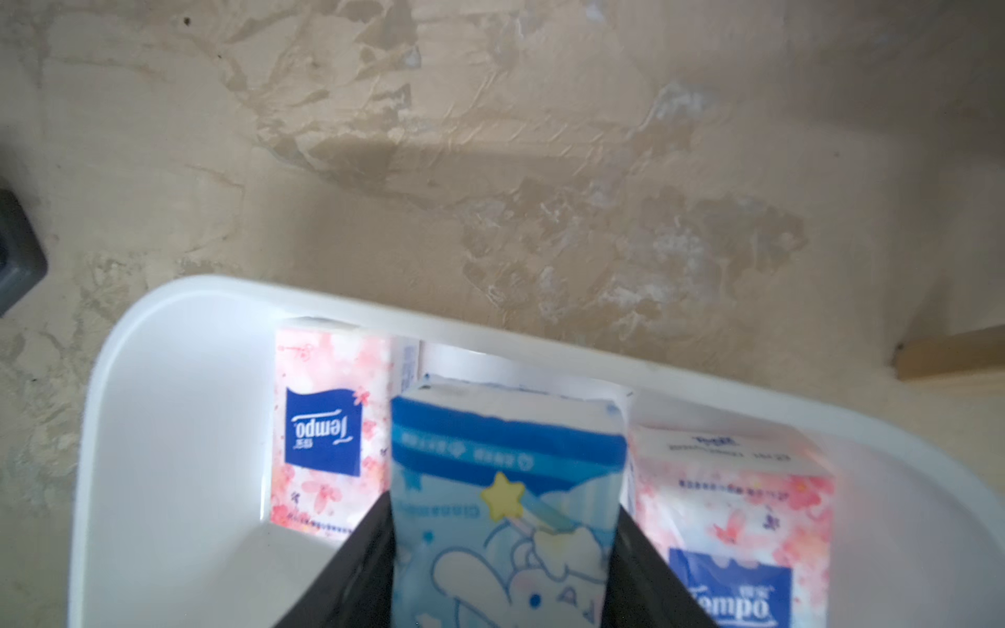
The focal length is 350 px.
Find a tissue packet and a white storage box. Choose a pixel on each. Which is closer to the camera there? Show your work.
Tissue packet: at (507, 463), depth ≈ 7.0 cm
White storage box: at (183, 557), depth ≈ 14.3 cm
Comparison: 7.0 < 14.3
Answer: tissue packet
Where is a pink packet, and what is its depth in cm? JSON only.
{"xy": [343, 369], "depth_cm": 13.0}
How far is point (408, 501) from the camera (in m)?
0.074
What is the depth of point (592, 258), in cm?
14.3
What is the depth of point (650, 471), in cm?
11.3
